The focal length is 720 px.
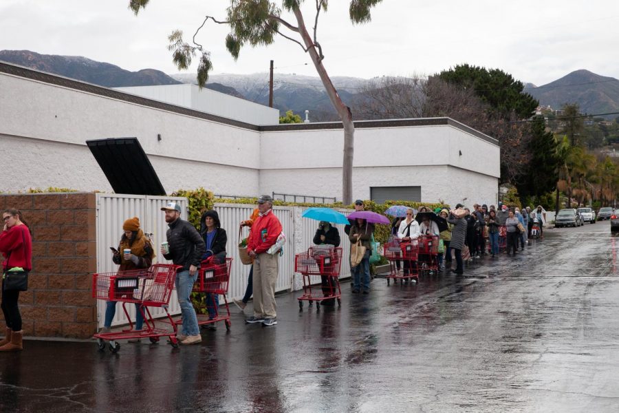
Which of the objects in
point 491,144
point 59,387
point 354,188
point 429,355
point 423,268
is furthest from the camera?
point 491,144

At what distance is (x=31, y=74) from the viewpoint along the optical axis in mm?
21625

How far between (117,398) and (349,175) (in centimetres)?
1943

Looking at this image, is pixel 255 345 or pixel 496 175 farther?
pixel 496 175

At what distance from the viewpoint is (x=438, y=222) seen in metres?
19.9

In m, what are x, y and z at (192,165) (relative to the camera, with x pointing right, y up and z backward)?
(-4.88, 1.71, -30.27)

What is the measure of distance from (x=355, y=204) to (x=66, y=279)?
769 centimetres

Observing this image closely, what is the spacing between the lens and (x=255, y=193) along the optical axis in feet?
118

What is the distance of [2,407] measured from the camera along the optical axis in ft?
22.3

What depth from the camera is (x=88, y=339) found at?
1052 centimetres

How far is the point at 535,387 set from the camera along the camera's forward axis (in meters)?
7.23

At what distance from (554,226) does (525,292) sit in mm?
52460

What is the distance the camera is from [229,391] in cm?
732

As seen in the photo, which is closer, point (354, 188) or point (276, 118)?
point (354, 188)

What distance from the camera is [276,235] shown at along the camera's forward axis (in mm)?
11492

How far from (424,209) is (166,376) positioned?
45.9 feet

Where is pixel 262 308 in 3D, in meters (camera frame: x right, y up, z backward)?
(-0.77, -1.65, -11.78)

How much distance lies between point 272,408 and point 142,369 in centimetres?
248

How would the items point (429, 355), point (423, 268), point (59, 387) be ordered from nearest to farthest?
point (59, 387) < point (429, 355) < point (423, 268)

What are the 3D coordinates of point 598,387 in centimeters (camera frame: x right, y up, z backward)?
(286, -179, -716)

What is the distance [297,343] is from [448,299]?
551 cm

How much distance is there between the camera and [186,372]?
827 cm

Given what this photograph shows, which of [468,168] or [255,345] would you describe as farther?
[468,168]
